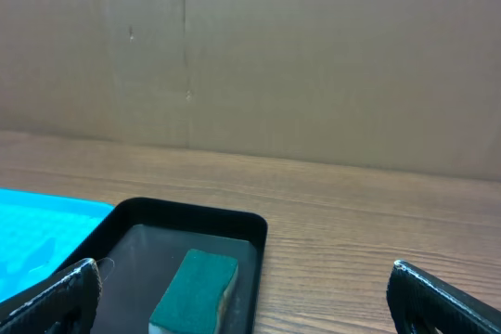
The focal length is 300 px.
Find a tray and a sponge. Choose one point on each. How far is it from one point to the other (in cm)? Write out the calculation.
Tray: at (145, 237), depth ≈ 38.0 cm
Sponge: at (187, 314), depth ≈ 25.1 cm
Difference in the image plane ≈ 8.4 cm
Depth difference = 38.0 - 25.1 = 12.9 cm
Distance = √(difference in the image plane² + depth difference²) = √(8.4² + 12.9²) = 15.4 cm
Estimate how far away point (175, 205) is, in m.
0.382
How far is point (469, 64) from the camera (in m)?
0.520
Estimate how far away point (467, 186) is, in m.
0.570
